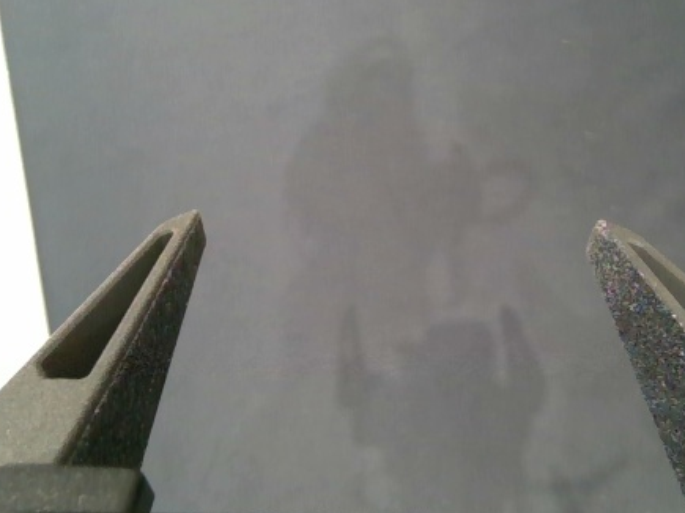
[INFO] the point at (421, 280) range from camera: 341 mm
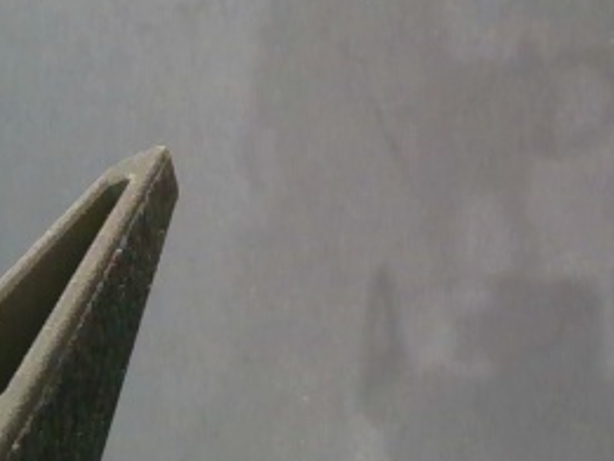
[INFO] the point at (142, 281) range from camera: 113 mm
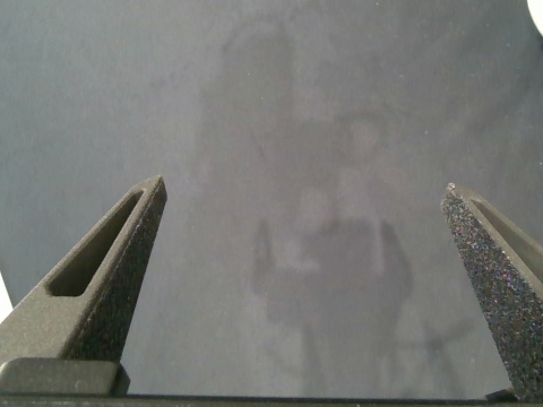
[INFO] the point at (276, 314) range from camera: 317 mm
